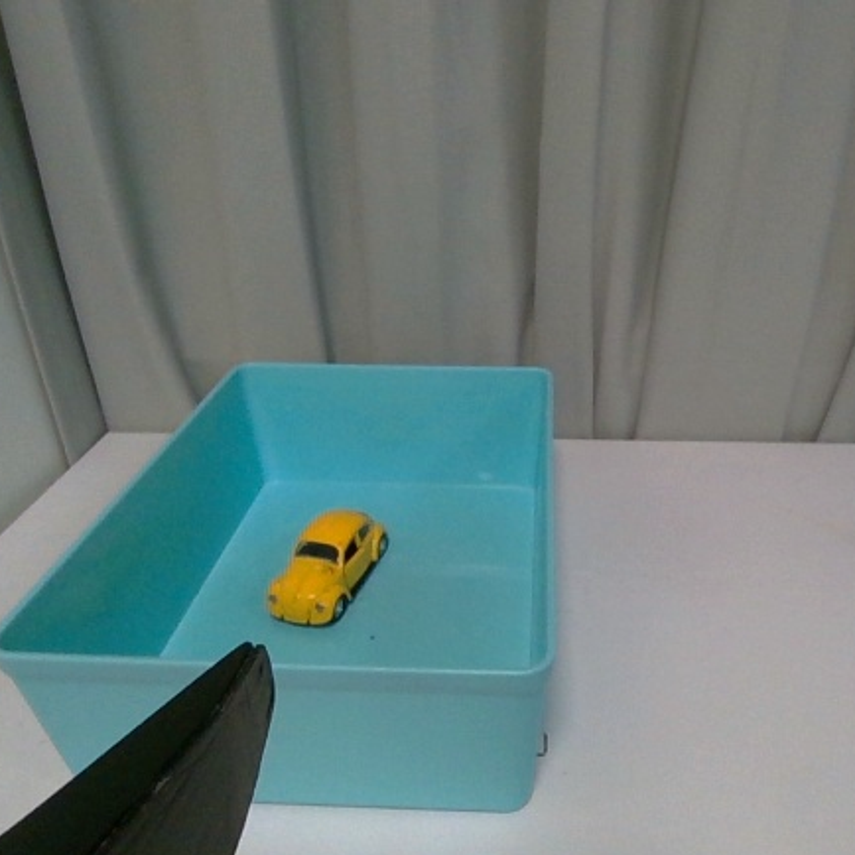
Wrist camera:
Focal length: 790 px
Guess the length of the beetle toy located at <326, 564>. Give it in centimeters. 8.2 cm
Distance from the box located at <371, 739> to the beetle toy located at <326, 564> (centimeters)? 15.0 cm
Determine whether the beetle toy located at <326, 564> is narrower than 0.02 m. no
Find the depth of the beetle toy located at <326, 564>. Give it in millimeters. 472 mm
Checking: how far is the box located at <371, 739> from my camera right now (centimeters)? 34.5 cm
